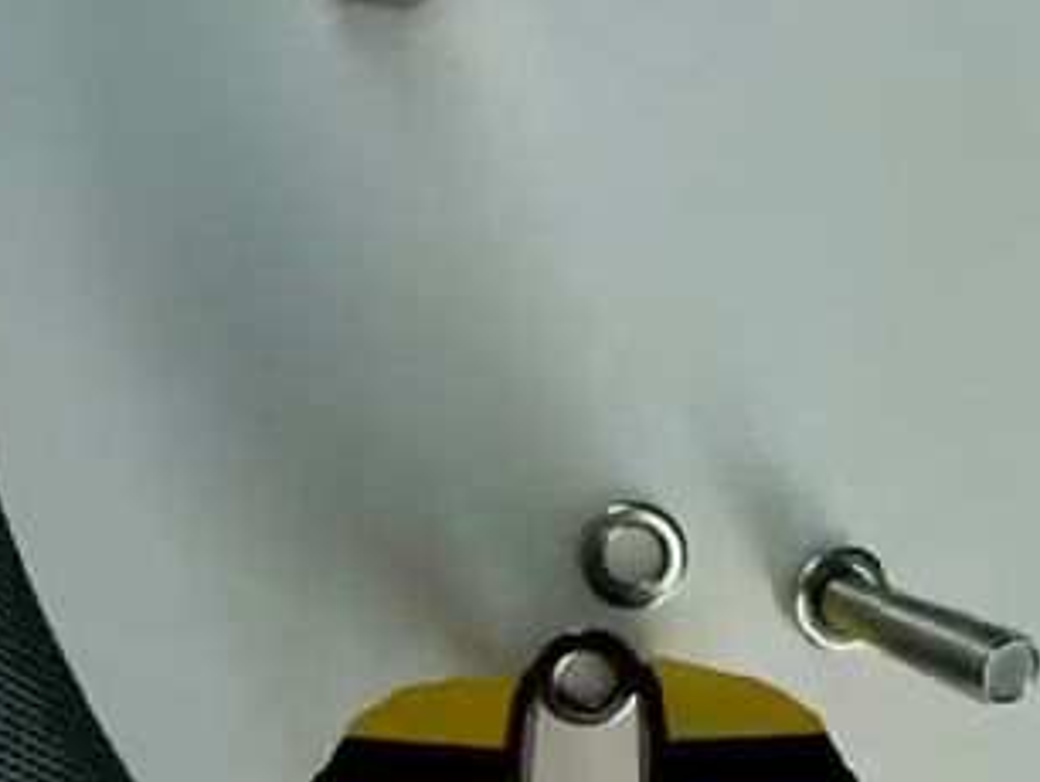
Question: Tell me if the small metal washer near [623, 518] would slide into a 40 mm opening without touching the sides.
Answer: Yes

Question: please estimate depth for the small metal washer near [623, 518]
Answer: 126 mm

